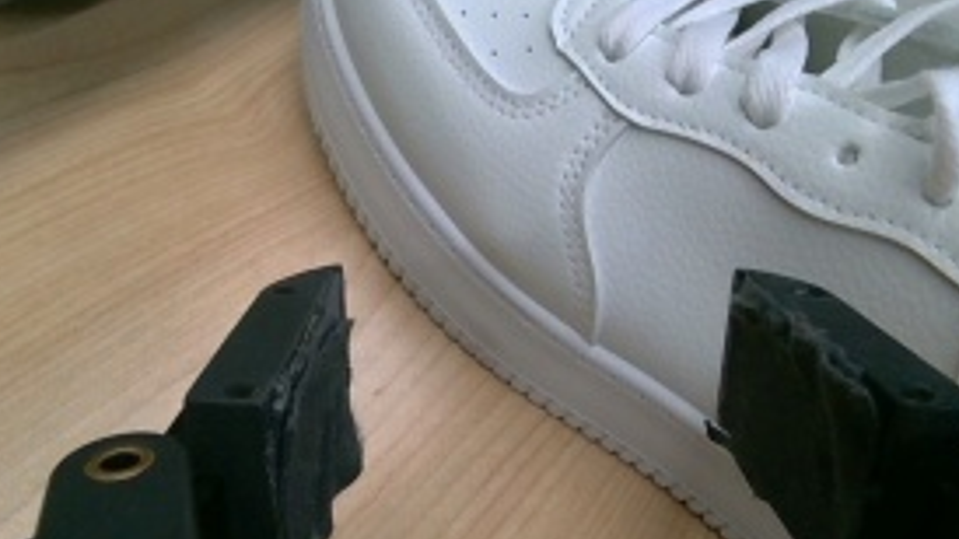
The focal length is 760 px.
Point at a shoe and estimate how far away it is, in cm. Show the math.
Position in the image: (600, 141)
Opposite edges: (572, 418), (897, 11)
Apparent span = √((897 − 572)² + (418 − 11)²) = 521 px
Physical span ≈ 10.8 cm
Depth = focal length × physical span ÷ apparent span = 760 × 10.8 ÷ 521 = 15.8 cm
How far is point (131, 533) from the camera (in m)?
0.06
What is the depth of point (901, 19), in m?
0.14
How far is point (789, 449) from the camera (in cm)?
8.7
